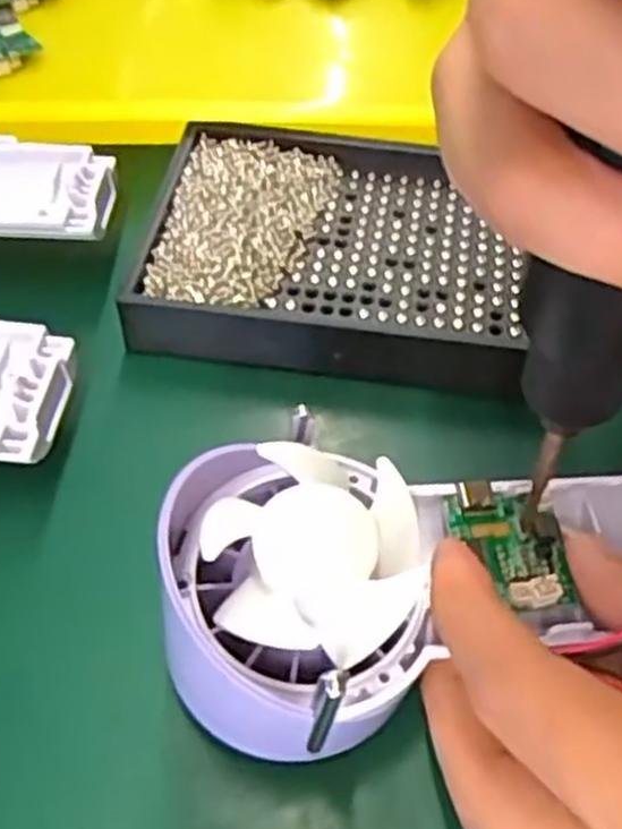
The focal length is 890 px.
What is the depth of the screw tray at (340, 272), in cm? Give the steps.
Edge pixels: (118, 295), (524, 347)
Real span ≈ 13.7 cm
Span in the image = √((524 - 118)² + (347 - 295)²) = 409 px
Distance = focal length · real span / span in the image = 890 · 13.7 / 409 = 29.8 cm
